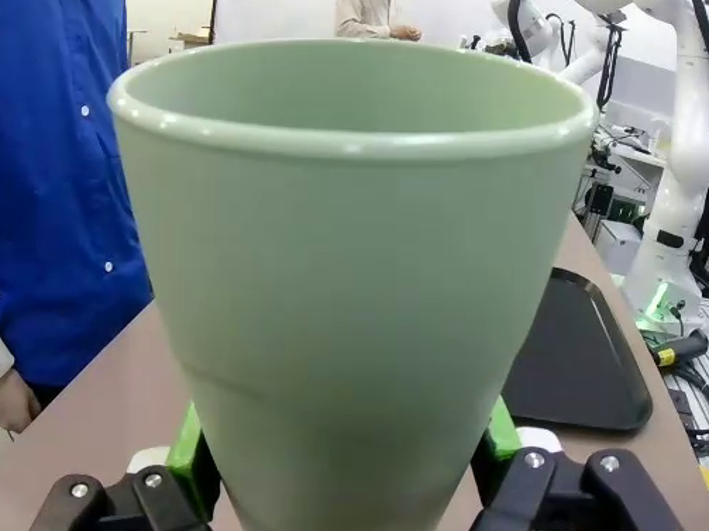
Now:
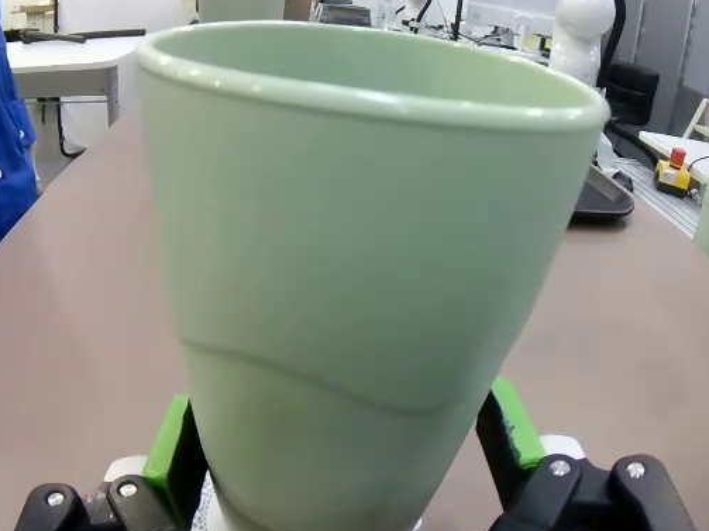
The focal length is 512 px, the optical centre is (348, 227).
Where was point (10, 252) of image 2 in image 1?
[99, 372]
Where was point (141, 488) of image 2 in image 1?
on the gripper
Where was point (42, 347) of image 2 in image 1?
[105, 465]
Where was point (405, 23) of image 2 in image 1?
hidden
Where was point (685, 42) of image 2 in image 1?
out of view
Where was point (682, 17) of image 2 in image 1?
out of view
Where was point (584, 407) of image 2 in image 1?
out of view
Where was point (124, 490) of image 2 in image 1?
on the gripper
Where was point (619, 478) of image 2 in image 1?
on the gripper
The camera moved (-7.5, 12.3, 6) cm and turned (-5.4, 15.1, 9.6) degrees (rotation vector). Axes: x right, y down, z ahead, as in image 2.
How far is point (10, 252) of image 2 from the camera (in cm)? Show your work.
In image 1: (99, 372)
Lens distortion: too large to triangulate
Depth by eye ≈ 29.8 cm
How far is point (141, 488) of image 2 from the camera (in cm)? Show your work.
In image 1: it moves with the camera, so can't triangulate
Depth by eye ≈ 8.9 cm
